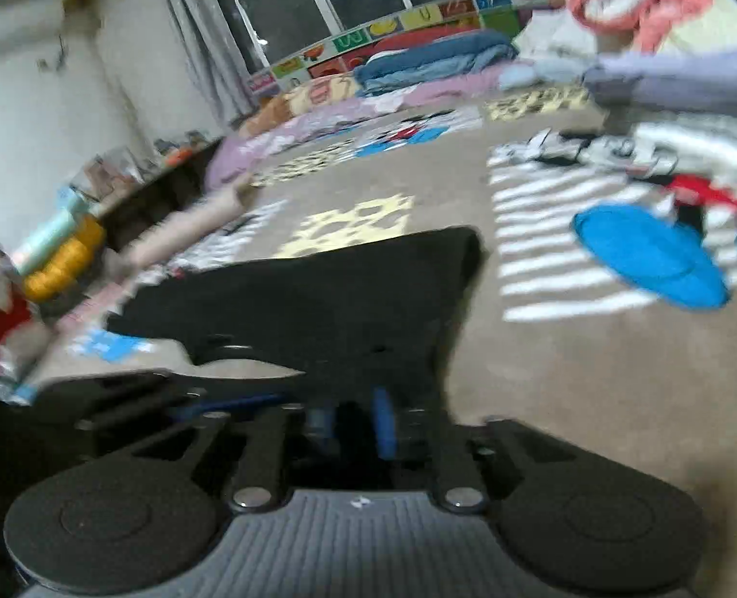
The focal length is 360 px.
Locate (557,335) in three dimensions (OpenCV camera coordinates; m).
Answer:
(0.086, 0.016, 0.147)

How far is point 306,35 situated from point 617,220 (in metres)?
1.788

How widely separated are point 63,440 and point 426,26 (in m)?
1.723

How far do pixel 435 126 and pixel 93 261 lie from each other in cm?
70.7

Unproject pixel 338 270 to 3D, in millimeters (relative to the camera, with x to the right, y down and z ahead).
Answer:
(-20, -19, 238)

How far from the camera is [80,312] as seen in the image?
1.786 feet

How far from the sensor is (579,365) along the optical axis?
12.9 cm

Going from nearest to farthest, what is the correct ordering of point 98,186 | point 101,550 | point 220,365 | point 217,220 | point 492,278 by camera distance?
point 101,550 → point 492,278 → point 220,365 → point 217,220 → point 98,186

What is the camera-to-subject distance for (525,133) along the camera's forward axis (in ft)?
1.335

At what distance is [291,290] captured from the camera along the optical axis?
0.242 m

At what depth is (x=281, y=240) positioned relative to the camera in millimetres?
390

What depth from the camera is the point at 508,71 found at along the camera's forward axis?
0.799m

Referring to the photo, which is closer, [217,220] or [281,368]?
[281,368]

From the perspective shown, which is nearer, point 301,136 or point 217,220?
point 217,220

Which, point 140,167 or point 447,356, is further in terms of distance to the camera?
point 140,167

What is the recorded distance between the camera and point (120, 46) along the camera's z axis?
4.747 ft

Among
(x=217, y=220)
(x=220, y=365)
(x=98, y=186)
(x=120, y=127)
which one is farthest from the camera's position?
(x=120, y=127)

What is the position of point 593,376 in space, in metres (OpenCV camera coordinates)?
(0.090, 0.031, 0.122)

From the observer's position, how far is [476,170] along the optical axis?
35.2 cm

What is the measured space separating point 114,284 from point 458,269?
2.206 feet

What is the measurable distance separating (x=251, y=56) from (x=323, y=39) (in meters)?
0.402

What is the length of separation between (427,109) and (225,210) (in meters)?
0.658

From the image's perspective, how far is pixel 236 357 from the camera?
0.741ft
